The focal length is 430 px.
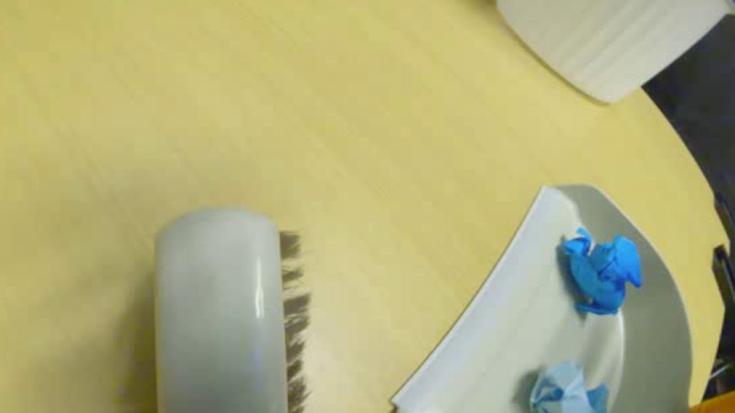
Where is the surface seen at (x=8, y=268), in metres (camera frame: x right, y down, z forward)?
(-0.154, 0.029, 0.135)

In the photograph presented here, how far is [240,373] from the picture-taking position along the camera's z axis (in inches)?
4.04

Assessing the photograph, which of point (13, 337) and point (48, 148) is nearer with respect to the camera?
point (13, 337)

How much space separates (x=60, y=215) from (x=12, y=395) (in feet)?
0.32

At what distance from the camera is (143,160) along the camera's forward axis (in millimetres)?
189

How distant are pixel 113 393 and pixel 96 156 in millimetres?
131

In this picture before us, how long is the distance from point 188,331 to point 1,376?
10.7 cm

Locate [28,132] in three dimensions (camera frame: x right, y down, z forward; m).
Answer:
(-0.171, -0.050, 0.167)

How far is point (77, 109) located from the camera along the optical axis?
0.19 meters

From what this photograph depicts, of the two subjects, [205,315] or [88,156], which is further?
[88,156]

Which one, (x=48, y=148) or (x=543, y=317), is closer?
(x=48, y=148)

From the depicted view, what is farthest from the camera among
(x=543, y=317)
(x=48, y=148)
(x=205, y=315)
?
(x=543, y=317)

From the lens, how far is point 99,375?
0.13m

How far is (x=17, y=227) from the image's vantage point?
0.475ft

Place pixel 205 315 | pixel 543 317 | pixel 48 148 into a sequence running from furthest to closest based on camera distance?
pixel 543 317
pixel 48 148
pixel 205 315

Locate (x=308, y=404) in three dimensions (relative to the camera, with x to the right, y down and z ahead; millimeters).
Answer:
(-21, 99, 171)

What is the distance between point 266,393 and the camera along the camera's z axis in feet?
0.34

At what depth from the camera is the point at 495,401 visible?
0.690 ft

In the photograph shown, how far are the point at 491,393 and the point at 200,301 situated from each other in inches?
7.08

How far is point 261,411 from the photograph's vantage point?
0.10 metres

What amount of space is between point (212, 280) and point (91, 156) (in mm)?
125

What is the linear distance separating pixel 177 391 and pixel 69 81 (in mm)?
208

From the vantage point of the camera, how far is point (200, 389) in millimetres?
98
